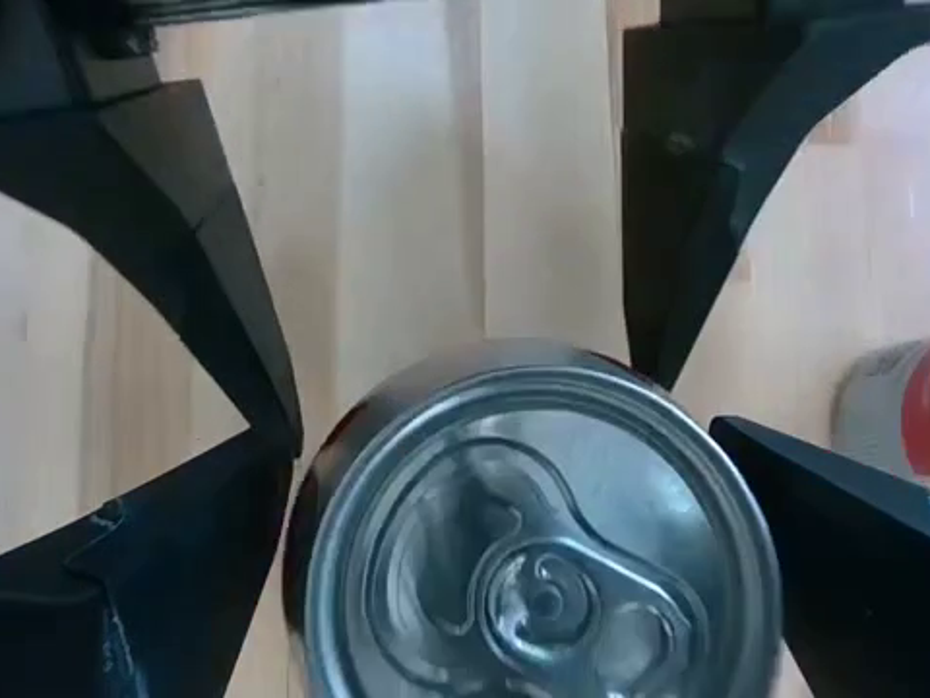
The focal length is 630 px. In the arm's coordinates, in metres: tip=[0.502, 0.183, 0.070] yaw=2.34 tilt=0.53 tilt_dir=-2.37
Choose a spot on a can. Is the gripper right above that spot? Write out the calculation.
Can: at (529, 555)
Going straight down, the gripper lands at: (514, 454)
Offset right in the picture ≈ -0.001 m
Offset up in the picture ≈ -0.012 m
Picture right, in the arm's axes = (cos(yaw), sin(yaw)) = (cos(2.34), sin(2.34)) = (-0.696, 0.718)
Picture up, in the arm's axes = (-sin(yaw), cos(yaw)) = (-0.718, -0.696)
Move = offset right × picture right + offset up × picture up = -0.001 × (-0.696, 0.718) + (-0.012) × (-0.718, -0.696) = (0.009, 0.008) m
Target = tip + move = (0.502, 0.183) + (0.009, 0.008) = (0.511, 0.191) m
Length of the move = √(0.009² + 0.008²) = 0.012 m
Lined up (within 0.02 m)? 0.012 < 0.02, so yes
